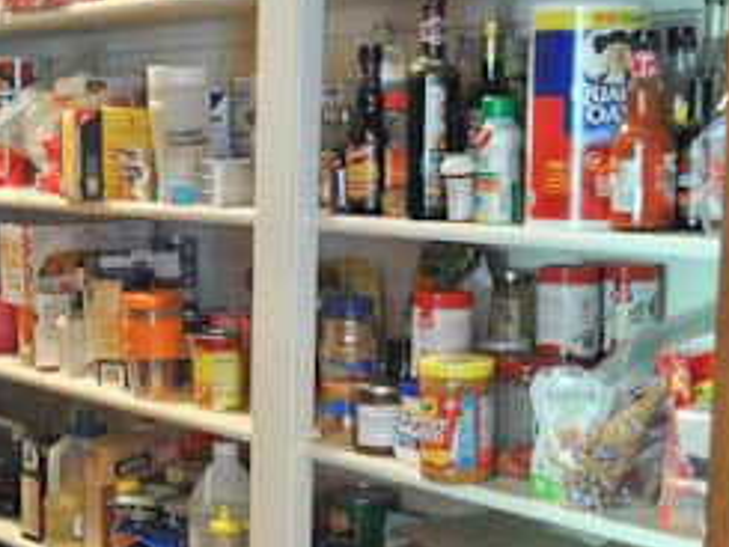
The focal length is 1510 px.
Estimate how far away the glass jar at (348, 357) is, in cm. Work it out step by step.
Opposite edges: (348, 292), (348, 442)
Real span ≈ 21.6 cm
Apparent span = 442 − 292 = 150 px
Depth = focal length × real span / apparent span = 1510 × 21.6 / 150 = 217.4 cm
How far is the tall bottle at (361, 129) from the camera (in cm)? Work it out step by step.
Opposite edges: (365, 44), (362, 214)
Real span ≈ 23.3 cm
Apparent span = √((365 − 362)² + (214 − 44)²) = 170 px
Depth = focal length × real span / apparent span = 1510 × 23.3 / 170 = 207.0 cm
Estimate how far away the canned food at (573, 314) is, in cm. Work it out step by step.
Opposite edges: (567, 265), (567, 362)
Real span ≈ 12.1 cm
Apparent span = 362 − 265 = 97 px
Depth = focal length × real span / apparent span = 1510 × 12.1 / 97 = 188.4 cm
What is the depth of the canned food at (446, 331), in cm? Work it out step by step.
Opposite edges: (417, 290), (416, 373)
Real span ≈ 10.6 cm
Apparent span = √((417 − 416)² + (373 − 290)²) = 83 px
Depth = focal length × real span / apparent span = 1510 × 10.6 / 83 = 192.8 cm
